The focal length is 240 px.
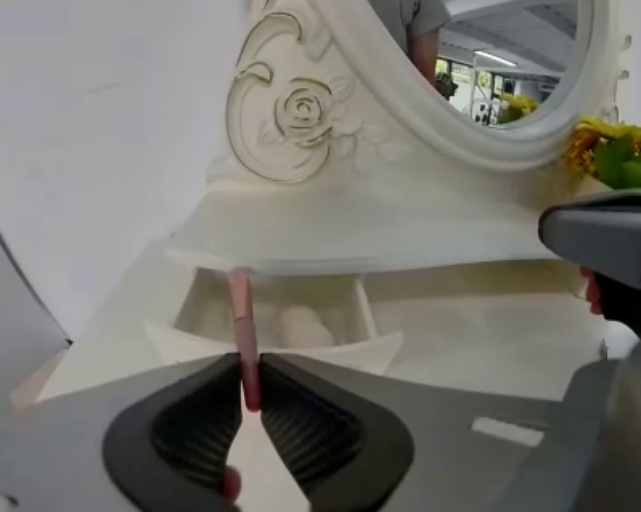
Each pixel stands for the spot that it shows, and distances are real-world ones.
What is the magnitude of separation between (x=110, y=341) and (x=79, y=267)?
48.2 cm

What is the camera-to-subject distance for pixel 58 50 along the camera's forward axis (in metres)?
0.159

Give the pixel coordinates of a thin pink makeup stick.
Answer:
[243,313]

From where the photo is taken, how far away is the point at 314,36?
186 mm

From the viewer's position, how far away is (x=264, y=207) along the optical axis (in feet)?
0.828

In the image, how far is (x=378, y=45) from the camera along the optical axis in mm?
193

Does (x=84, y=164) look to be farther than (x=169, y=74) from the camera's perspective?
Yes

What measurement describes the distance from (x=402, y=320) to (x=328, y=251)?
131 mm

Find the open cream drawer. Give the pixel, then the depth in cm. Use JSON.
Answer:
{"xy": [367, 310], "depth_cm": 17.9}

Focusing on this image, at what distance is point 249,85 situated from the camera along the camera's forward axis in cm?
20.4

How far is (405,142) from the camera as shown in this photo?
0.268 meters

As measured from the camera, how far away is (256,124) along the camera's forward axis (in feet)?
0.737

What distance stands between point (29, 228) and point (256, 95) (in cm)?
72.5

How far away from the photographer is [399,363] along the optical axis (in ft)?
0.742

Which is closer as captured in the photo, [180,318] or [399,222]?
[180,318]

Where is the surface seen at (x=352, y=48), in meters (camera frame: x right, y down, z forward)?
(0.044, -0.196, 0.194)

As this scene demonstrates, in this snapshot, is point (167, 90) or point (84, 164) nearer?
point (167, 90)

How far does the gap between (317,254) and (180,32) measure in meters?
0.334

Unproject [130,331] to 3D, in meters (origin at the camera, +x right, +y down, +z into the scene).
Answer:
(-0.190, 0.085, 0.196)
